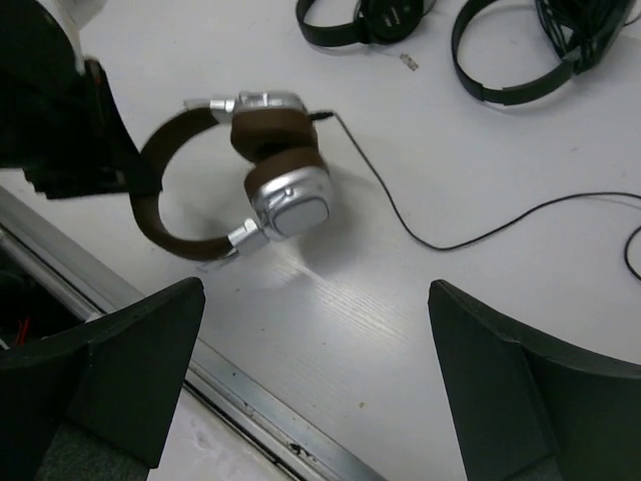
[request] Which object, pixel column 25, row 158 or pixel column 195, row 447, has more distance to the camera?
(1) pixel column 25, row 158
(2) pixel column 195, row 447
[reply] 2
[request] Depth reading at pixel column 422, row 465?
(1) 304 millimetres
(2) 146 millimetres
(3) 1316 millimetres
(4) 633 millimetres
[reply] 1
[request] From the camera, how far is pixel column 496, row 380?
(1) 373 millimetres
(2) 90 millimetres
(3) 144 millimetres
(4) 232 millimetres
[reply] 2
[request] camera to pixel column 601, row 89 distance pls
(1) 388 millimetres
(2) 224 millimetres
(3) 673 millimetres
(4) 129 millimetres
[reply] 1
